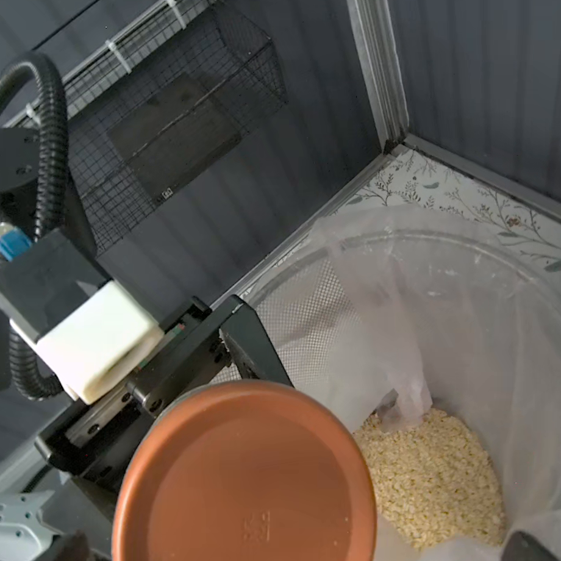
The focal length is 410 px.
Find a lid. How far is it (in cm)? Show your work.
Location: (242, 539)
Edge pixels: (115, 519), (372, 549)
Span in the image = sqrt((372 - 115)^2 + (549 - 519)^2) = 259 px
Actual span: about 7.7 cm
Distance from the camera = focal length * actual span / span in the image = 410 * 7.7 / 259 = 12.2 cm
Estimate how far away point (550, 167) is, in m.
0.578
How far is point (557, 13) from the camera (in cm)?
43.6
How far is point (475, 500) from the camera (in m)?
0.433
